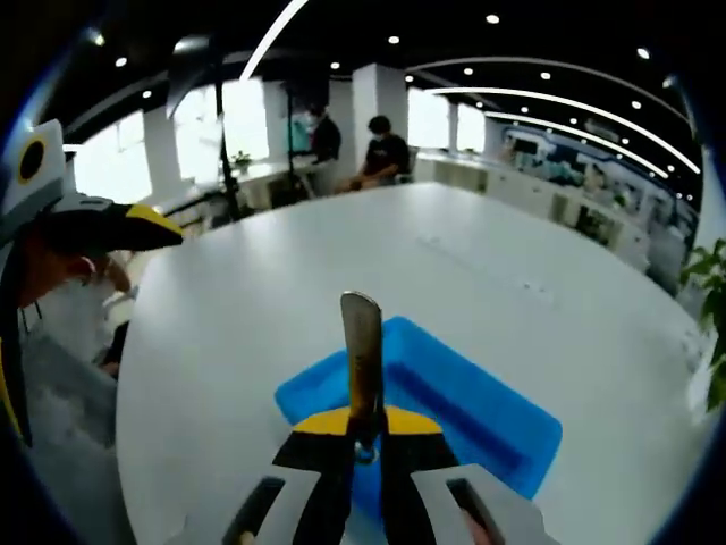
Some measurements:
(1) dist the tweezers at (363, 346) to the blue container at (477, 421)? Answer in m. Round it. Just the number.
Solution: 0.15
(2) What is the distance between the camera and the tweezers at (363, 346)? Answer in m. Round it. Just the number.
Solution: 0.08
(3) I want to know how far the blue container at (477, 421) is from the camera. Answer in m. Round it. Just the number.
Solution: 0.16
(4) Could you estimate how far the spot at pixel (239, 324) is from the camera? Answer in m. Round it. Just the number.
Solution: 0.28
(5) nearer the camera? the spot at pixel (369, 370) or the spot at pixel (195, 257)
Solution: spot at pixel (369, 370)
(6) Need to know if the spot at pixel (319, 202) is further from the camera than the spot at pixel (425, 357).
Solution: Yes.
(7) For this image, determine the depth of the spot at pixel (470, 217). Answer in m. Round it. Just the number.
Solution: 0.61
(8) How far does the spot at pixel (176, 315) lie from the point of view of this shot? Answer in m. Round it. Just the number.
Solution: 0.29
